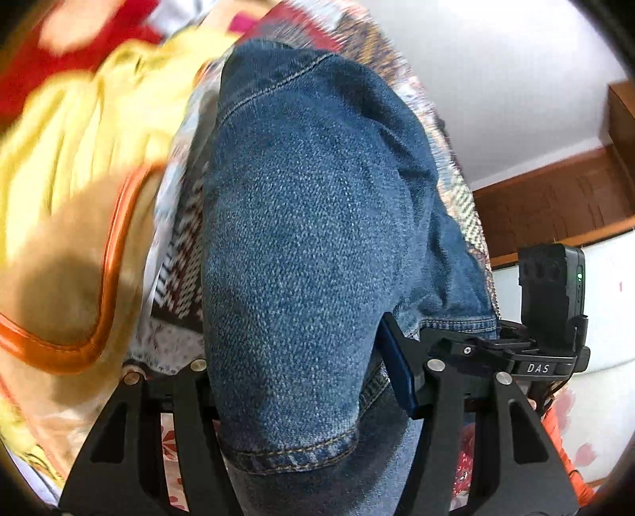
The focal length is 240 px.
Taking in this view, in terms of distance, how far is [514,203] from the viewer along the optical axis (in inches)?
64.91

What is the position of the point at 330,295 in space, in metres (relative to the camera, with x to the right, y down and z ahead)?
(0.004, 0.011, 0.066)

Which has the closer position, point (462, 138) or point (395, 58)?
point (395, 58)

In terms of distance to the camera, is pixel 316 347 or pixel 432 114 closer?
pixel 316 347

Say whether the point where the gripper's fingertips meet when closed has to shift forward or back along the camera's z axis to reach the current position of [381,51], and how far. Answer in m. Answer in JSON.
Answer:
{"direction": "forward", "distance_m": 0.263}

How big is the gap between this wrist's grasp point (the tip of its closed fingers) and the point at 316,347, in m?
0.070

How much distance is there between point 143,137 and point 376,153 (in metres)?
0.148

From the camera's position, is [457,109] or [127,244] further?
[457,109]

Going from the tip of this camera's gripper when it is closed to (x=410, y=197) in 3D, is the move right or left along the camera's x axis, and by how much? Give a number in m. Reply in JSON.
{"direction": "right", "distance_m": 0.037}

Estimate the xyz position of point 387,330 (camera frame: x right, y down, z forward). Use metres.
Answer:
(0.028, 0.030, 0.093)

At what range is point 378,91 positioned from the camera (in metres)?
0.072

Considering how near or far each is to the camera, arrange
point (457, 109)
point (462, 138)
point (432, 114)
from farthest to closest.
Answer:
point (462, 138)
point (457, 109)
point (432, 114)

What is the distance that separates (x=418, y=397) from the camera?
0.206 ft

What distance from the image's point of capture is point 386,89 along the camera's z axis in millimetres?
72

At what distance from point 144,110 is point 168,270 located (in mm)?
124

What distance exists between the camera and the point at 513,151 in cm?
150.3

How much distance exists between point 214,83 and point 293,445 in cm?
23.2

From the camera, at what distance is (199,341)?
6.23 inches

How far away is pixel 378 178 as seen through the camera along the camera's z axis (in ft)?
0.262

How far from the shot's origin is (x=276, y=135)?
0.234 feet

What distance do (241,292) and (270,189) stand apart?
0.030 meters

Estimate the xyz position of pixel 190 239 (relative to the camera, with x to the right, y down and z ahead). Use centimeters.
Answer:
(-9.8, -1.2, 17.0)

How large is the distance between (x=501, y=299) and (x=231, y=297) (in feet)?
5.198

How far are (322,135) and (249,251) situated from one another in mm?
43

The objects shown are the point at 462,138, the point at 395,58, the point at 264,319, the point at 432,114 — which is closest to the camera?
the point at 264,319

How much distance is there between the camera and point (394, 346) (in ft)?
0.280

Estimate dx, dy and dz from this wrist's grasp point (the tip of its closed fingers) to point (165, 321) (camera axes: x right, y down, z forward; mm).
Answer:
(-113, 14, 20)
